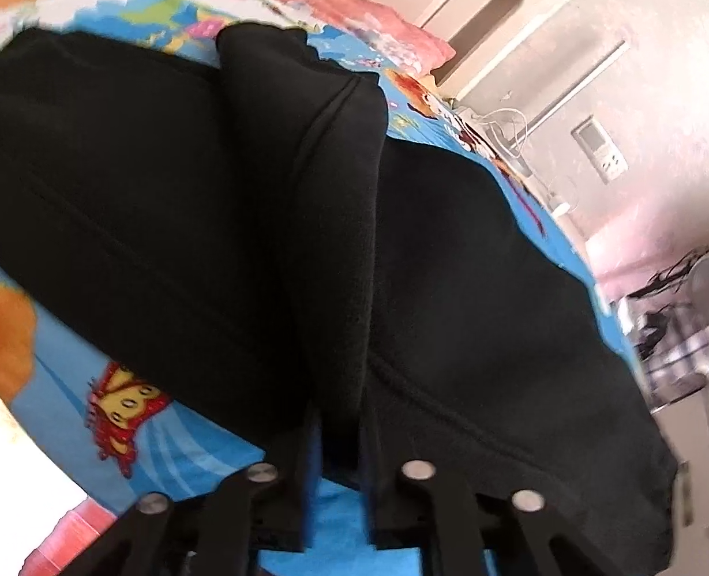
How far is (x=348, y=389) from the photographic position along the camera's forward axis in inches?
4.48

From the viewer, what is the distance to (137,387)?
10.0cm

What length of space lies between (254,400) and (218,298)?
41 mm

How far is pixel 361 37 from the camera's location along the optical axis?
505mm

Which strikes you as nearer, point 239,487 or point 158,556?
point 158,556

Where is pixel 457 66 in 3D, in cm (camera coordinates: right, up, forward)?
(25.5, 54.8, 72.8)

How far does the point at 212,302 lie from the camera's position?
0.415 feet

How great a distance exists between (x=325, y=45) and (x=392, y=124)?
219 mm

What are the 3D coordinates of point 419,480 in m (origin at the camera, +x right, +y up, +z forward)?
(0.015, -0.042, 0.069)

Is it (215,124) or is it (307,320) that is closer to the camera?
(307,320)

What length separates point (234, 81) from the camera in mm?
177

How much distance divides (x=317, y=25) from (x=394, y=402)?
58.1 centimetres

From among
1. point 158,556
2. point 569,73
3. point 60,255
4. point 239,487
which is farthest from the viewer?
point 569,73

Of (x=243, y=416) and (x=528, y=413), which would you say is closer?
(x=243, y=416)

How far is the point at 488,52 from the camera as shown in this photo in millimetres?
675

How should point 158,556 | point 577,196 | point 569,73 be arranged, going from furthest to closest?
point 577,196
point 569,73
point 158,556

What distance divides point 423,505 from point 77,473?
10.2 centimetres

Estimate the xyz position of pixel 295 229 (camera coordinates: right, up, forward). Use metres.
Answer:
(-0.023, 0.023, 0.136)

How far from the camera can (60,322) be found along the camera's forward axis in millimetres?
93

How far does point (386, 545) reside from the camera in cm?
6.1

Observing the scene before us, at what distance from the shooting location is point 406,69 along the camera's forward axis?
535 mm

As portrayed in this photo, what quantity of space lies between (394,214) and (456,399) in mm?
110

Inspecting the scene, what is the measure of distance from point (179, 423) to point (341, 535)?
7.0 centimetres
